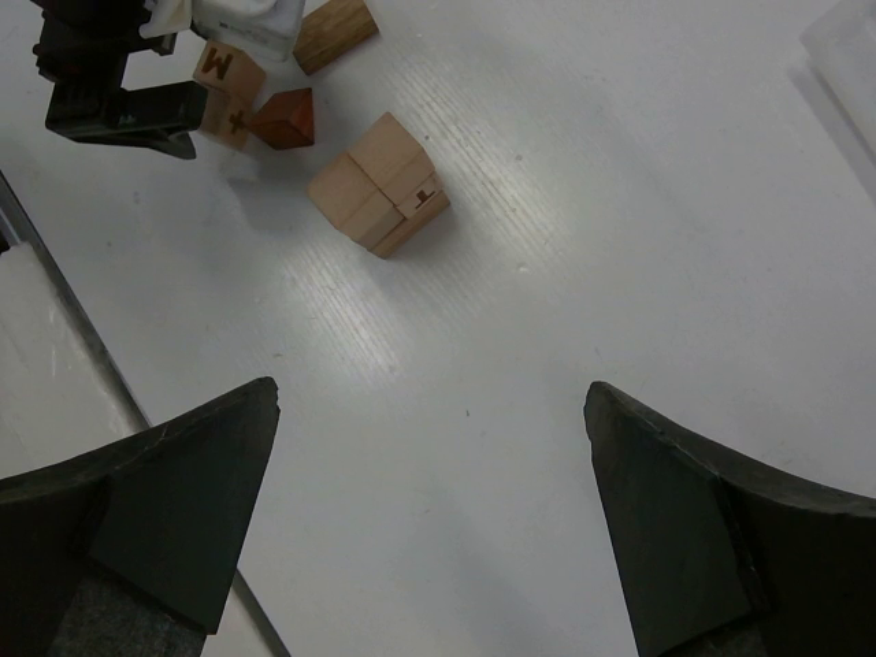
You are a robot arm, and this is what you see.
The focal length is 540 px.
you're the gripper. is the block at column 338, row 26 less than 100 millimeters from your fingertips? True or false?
False.
